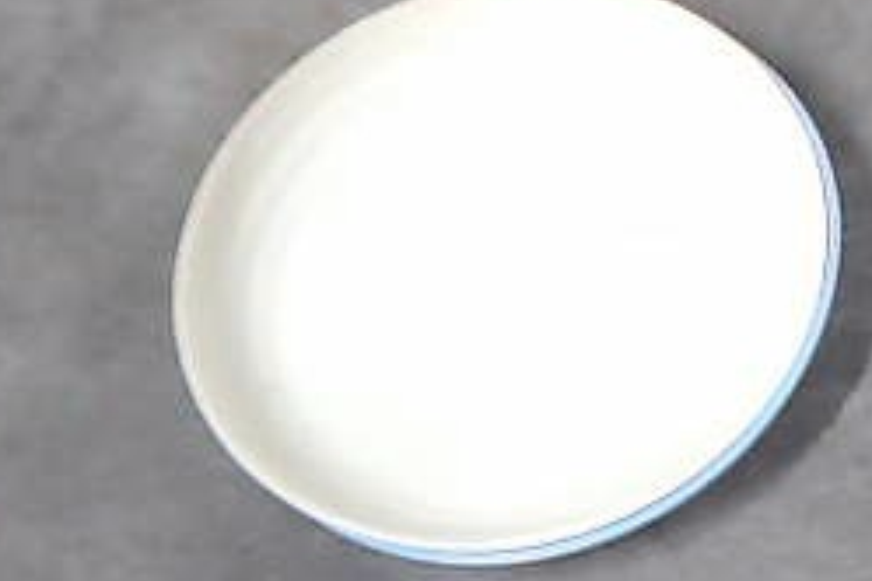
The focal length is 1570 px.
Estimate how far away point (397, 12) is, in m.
0.536
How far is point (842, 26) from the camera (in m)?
0.523
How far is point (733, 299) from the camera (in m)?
0.469
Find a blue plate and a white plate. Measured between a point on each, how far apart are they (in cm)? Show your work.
Blue plate: at (814, 239), depth: about 46.5 cm
White plate: at (502, 264), depth: about 50.1 cm
Offset across the image: about 9.4 cm
Depth offset = 50.1 - 46.5 = 3.6 cm
Total distance = sqrt(offset across the image^2 + depth offset^2) = sqrt(9.4^2 + 3.6^2) = 10.1 cm
